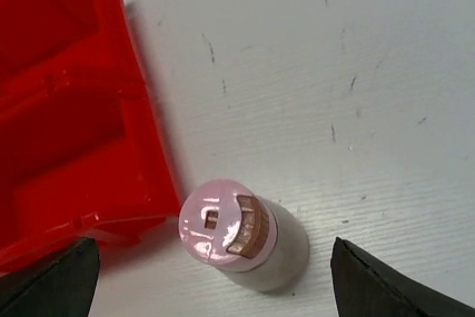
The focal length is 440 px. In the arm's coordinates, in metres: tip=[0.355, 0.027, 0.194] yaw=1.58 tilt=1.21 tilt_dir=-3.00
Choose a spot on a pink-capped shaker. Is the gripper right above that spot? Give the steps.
Pink-capped shaker: pixel (236, 231)
Going straight down, the gripper lands at: (303, 294)
Gap right in the image ~ -0.015 m
Gap up in the image ~ 0.022 m
Image right, in the arm's axes = (cos(yaw), sin(yaw)) = (cos(1.58), sin(1.58)) = (-0.009, 1.000)
Image up, in the arm's axes = (-sin(yaw), cos(yaw)) = (-1.000, -0.009)
Move = gap right * image right + gap up * image up = -0.015 * (-0.009, 1.000) + 0.022 * (-1.000, -0.009) = (-0.022, -0.015) m
Target = tip + move = (0.355, 0.027) + (-0.022, -0.015) = (0.333, 0.012) m
Length of the move = sqrt((-0.022)**2 + (-0.015)**2) = 0.027 m
Lined up (within 0.02 m)? 0.027 >= 0.02, so no
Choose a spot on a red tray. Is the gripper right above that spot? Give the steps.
Red tray: pixel (18, 142)
Going straight down, the gripper lands at: (303, 294)
Gap right in the image ~ -0.227 m
Gap up in the image ~ 0.124 m
Image right, in the arm's axes = (cos(yaw), sin(yaw)) = (cos(1.58), sin(1.58)) = (-0.009, 1.000)
Image up, in the arm's axes = (-sin(yaw), cos(yaw)) = (-1.000, -0.009)
Move = gap right * image right + gap up * image up = -0.227 * (-0.009, 1.000) + 0.124 * (-1.000, -0.009) = (-0.122, -0.228) m
Target = tip + move = (0.355, 0.027) + (-0.122, -0.228) = (0.233, -0.201) m
Length of the move = sqrt((-0.122)**2 + (-0.228)**2) = 0.259 m
Lined up (within 0.02 m)? 0.259 >= 0.02, so no
